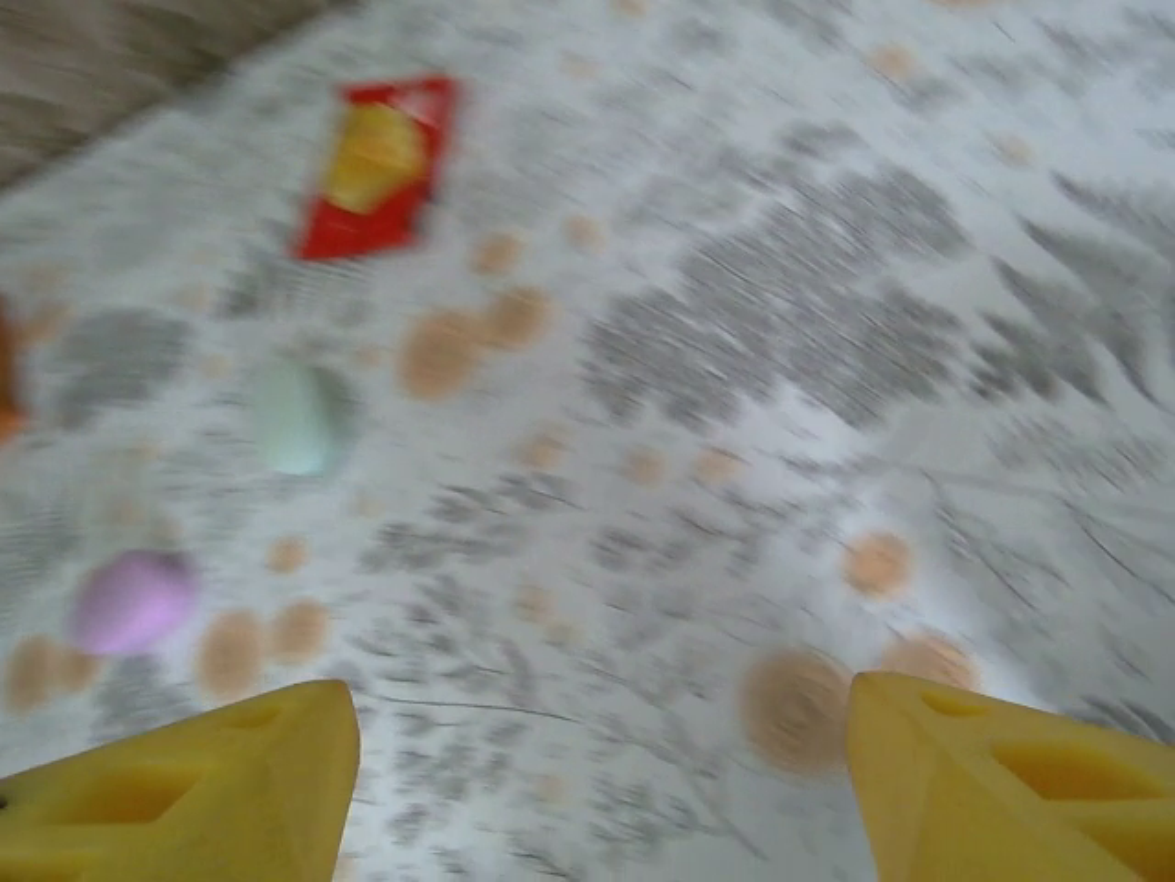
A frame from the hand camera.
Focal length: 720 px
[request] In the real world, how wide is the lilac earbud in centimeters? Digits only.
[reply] 5.6
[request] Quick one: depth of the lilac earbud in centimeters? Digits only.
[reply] 33.6
